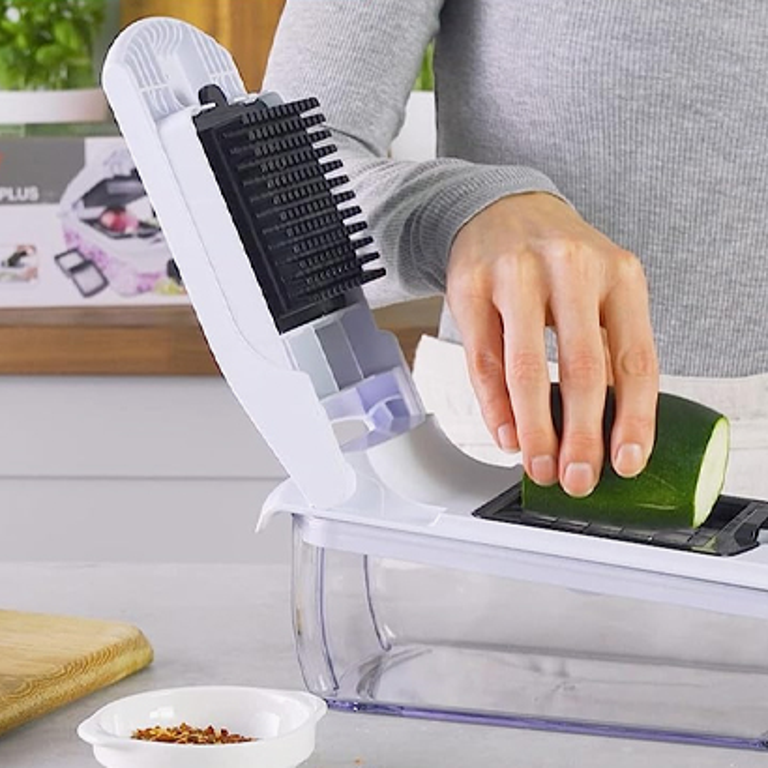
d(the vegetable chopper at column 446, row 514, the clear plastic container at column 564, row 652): 9.3 cm.
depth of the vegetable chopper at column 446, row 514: 127.2 cm.
